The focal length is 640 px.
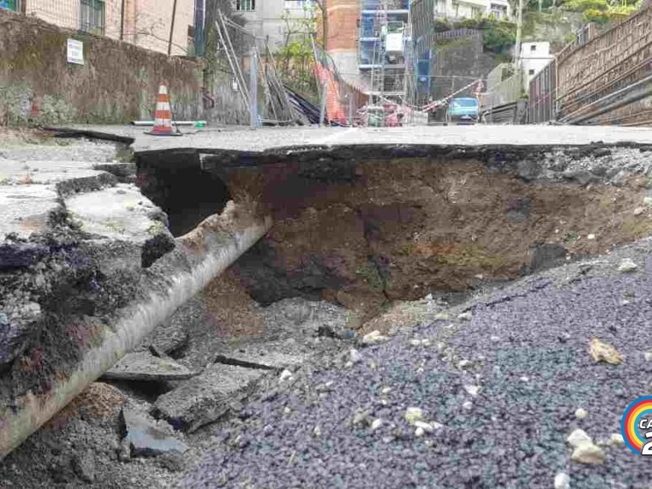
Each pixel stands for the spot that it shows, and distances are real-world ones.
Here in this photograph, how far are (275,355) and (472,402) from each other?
2565 mm

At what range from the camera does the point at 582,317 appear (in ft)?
7.65

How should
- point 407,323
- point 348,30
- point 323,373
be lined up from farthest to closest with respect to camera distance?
point 348,30 → point 407,323 → point 323,373

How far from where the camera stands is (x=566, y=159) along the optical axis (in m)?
4.67

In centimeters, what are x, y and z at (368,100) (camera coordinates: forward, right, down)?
(2470, 163, -551)

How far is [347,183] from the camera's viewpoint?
205 inches

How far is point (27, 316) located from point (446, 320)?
5.40ft

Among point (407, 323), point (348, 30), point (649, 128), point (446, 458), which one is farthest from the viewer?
point (348, 30)

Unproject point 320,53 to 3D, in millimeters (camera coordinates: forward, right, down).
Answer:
(16489, -146, -4886)

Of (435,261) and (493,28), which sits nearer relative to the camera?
(435,261)

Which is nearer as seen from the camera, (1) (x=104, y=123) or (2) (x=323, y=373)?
(2) (x=323, y=373)

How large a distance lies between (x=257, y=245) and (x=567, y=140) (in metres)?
2.64

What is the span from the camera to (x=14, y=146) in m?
5.16

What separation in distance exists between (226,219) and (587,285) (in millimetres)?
2561

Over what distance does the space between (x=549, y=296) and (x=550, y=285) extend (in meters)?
0.22

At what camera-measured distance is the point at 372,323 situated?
15.3ft

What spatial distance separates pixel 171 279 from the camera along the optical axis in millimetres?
3111

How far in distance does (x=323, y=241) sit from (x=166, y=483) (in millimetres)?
3146

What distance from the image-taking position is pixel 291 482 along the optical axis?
62.1 inches

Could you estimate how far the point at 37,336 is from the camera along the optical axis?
72.6 inches

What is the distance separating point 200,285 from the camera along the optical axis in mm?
3610

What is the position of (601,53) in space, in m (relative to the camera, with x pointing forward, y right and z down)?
(14.95, 6.30, -4.37)

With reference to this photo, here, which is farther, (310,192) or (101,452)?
(310,192)
